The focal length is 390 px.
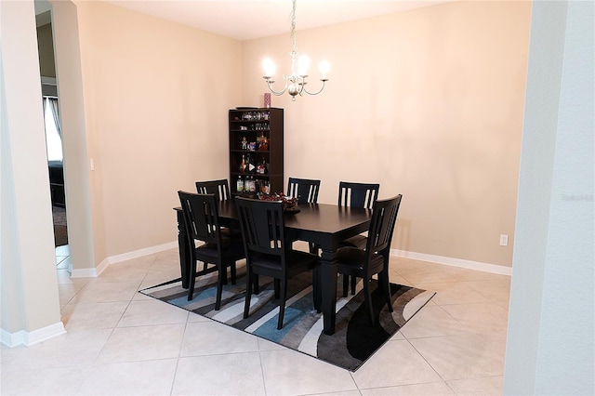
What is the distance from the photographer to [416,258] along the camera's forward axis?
4.59 metres

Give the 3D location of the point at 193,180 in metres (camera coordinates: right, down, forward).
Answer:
(-1.40, -0.23, 5.28)

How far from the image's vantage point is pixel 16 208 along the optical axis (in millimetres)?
2441

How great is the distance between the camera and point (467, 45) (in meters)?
4.02

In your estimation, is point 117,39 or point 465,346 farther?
point 117,39

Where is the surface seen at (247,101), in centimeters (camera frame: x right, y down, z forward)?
(-74, -142, 579)

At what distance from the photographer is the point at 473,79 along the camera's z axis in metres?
4.03

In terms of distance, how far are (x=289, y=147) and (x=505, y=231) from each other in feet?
9.41

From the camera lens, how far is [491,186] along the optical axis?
13.3 ft

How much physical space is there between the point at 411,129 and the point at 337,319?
2446mm

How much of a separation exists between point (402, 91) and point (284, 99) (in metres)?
1.67

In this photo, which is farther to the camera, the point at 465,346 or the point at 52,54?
the point at 52,54

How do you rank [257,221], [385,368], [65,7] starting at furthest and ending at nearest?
[65,7] > [257,221] > [385,368]

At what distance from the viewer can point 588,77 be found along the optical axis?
2.50 feet

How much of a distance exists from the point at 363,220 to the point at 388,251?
368 mm

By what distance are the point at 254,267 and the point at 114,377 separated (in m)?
1.12

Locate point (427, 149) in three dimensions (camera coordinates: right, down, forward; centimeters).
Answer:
(145, -55, 437)

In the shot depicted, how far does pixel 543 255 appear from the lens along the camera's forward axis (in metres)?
0.85

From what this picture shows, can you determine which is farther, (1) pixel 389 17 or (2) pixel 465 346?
(1) pixel 389 17

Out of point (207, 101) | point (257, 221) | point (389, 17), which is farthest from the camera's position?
point (207, 101)

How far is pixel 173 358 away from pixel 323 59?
3910 millimetres

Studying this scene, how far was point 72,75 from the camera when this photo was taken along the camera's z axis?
373cm

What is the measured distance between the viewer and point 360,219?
3082mm
